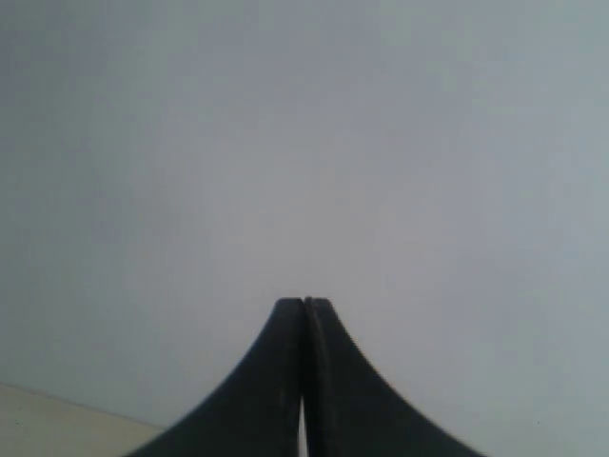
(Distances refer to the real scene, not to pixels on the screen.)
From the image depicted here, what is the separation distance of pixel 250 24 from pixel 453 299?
1.458 ft

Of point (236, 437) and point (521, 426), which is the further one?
point (521, 426)

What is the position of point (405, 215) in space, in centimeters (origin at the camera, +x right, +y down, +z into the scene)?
(13.6, 1.1, 61.5)

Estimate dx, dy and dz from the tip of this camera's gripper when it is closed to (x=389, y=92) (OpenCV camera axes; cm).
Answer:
(10.5, -17.2, 45.4)

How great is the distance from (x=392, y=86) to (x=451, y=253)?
23.3 cm

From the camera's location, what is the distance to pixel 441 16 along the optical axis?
1.801 feet

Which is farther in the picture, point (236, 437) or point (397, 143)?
point (397, 143)

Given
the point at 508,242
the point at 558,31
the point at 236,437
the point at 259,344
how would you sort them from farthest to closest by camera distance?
the point at 508,242
the point at 558,31
the point at 259,344
the point at 236,437

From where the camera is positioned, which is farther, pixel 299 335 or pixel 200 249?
pixel 200 249

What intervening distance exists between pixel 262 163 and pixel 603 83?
1.366 feet

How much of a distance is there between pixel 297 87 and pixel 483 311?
0.392 meters

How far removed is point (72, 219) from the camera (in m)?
0.643

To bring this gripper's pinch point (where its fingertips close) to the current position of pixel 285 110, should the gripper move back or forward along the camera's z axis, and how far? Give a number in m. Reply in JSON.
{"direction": "forward", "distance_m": 0.471}

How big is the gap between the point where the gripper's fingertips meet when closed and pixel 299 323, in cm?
2.0

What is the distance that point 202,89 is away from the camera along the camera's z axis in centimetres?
59.2

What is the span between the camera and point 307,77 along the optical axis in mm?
576

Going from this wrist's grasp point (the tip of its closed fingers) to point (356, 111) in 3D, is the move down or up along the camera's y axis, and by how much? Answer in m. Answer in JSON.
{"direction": "up", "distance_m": 0.151}

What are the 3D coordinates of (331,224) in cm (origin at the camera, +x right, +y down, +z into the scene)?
(3.9, 2.3, 62.4)

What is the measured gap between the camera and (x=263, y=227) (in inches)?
24.81

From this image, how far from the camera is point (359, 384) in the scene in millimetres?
78

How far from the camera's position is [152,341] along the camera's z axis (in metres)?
0.672

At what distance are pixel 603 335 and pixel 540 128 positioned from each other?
0.994 feet

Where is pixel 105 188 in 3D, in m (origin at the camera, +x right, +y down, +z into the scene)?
(-0.264, -0.026, 0.630)

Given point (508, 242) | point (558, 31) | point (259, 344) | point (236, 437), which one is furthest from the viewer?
point (508, 242)

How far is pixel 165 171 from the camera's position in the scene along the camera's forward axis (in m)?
0.621

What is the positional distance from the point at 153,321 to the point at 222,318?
0.322ft

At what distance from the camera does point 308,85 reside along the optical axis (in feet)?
1.899
